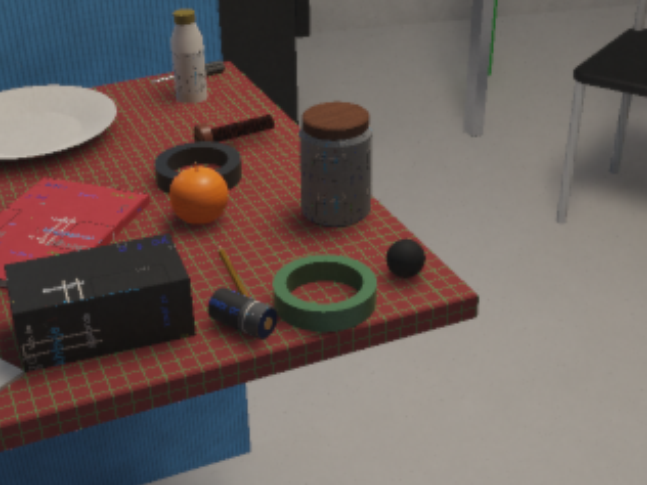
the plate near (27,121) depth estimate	136 centimeters.
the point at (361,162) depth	107 centimeters.
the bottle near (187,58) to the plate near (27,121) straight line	24 centimeters.
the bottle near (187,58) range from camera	138 centimeters.
